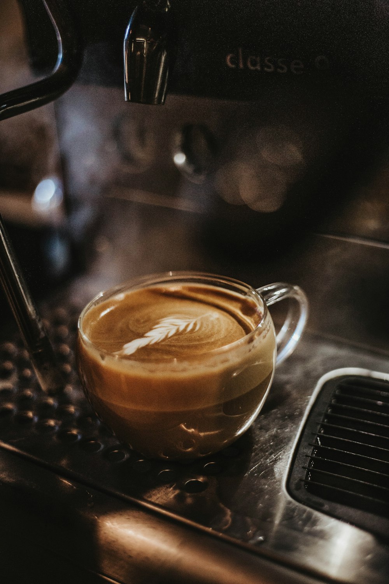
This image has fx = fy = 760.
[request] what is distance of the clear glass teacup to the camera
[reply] 33.5 centimetres
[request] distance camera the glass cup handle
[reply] 42.6 centimetres
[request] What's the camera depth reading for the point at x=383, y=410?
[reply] 38.1 centimetres
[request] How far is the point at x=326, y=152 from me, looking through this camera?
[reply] 38.9 centimetres
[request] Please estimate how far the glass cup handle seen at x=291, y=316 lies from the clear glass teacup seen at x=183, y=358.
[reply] 11.0 centimetres
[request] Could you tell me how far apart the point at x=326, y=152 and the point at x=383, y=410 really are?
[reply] 13.4 centimetres
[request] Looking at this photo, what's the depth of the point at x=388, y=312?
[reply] 41.9 centimetres
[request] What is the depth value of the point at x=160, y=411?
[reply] 33.9 centimetres
